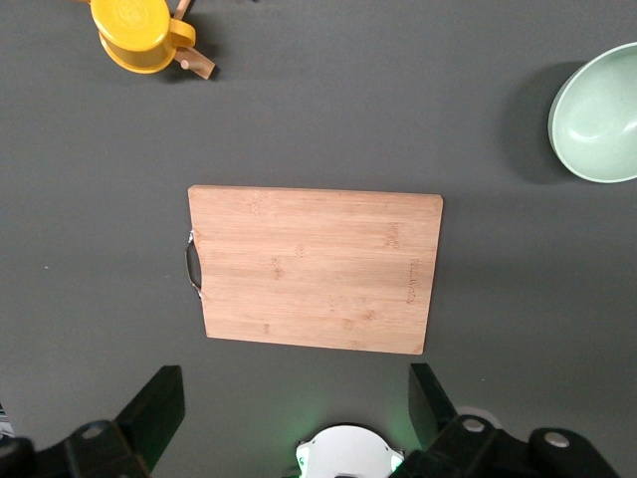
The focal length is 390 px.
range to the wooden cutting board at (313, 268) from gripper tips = 0.370 metres
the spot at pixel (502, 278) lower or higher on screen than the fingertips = higher
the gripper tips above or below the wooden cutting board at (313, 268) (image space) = below
